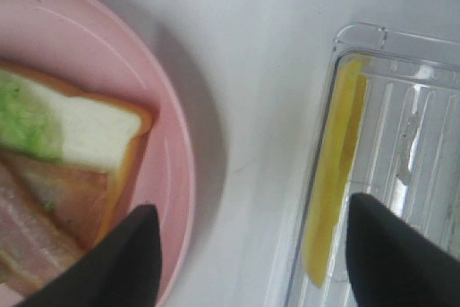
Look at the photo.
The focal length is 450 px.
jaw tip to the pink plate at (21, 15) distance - 17.8cm
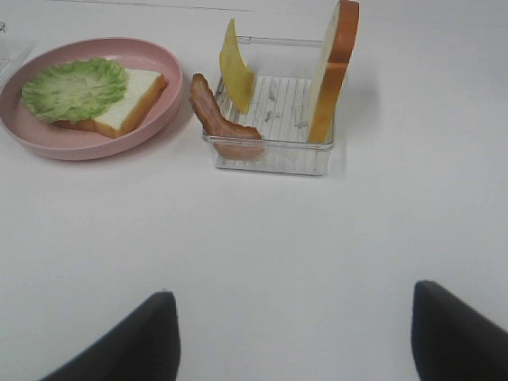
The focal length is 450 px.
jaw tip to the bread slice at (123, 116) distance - 43.2cm
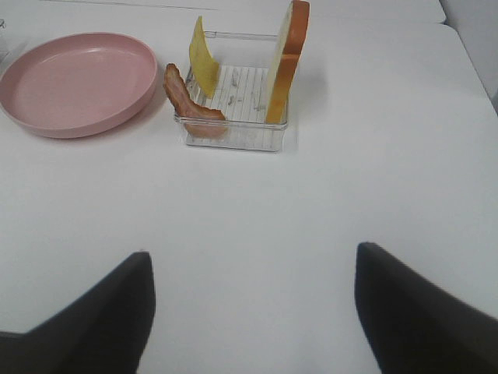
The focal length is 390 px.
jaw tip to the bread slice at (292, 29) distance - 34.6cm
